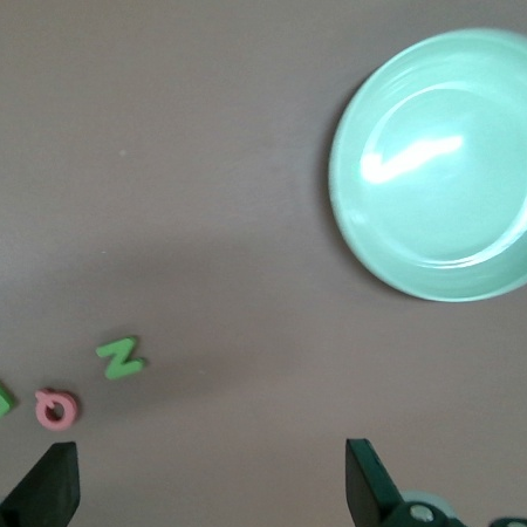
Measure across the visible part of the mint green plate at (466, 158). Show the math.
Physical size: about 20.0 cm
Edges: (466, 31), (466, 300)
Apparent size = 300 - 31 = 269 px
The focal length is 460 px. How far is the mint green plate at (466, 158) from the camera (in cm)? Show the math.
Distance = focal length * physical size / apparent size = 460 * 20.0 / 269 = 34.2 cm
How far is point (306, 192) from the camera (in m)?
0.365
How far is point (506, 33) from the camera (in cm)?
34.9
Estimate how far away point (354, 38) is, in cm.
34.9
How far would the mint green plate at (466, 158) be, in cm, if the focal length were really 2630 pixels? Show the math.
Distance = focal length * physical size / apparent size = 2630 * 20.0 / 269 = 195.5 cm
